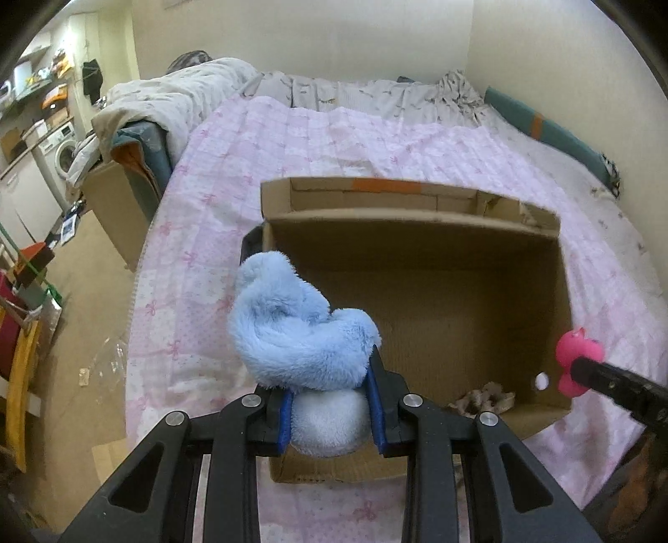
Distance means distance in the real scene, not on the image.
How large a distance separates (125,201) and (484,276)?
0.871 m

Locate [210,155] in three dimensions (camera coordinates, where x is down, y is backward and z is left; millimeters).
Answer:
(-256, -426, 240)

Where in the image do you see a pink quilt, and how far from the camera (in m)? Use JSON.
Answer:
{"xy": [334, 142], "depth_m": 0.580}

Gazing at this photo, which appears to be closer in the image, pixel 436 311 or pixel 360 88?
pixel 436 311

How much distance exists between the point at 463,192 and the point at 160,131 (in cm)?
52.3

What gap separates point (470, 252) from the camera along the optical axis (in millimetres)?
230

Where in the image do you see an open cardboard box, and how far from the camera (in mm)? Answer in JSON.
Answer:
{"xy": [417, 226], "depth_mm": 181}

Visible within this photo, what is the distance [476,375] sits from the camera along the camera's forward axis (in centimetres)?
24.6

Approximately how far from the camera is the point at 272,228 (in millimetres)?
176

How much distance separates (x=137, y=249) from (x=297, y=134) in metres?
0.680

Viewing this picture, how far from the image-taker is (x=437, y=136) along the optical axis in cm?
66.7

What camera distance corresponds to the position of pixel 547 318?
201 millimetres

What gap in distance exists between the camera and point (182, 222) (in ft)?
1.138

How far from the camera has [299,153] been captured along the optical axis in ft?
1.842

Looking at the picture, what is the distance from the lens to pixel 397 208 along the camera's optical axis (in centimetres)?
34.6

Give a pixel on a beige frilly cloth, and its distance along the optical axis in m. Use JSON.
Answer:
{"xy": [484, 397], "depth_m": 0.227}

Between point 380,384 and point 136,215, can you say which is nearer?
point 380,384

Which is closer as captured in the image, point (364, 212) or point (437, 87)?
point (364, 212)

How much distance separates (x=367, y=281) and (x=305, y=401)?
20.0 centimetres

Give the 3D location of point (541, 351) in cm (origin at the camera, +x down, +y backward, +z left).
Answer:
(7.5, -20.7, -23.3)
